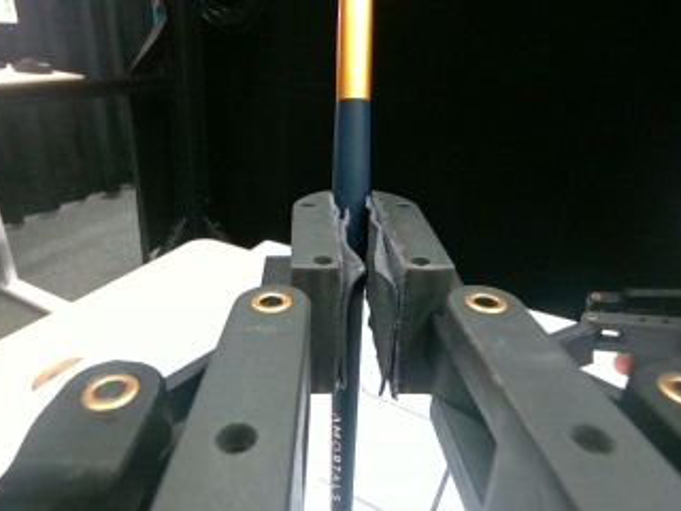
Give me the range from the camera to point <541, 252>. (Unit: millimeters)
Around 796 millimeters.

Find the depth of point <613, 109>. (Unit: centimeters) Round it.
Around 69 centimeters.

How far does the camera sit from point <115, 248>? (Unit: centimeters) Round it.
Around 190 centimeters.

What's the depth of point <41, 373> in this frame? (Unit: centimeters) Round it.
Around 33 centimeters.

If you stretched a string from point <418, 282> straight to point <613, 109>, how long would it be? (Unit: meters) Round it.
Around 0.75 meters.

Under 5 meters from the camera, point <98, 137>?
Yes.

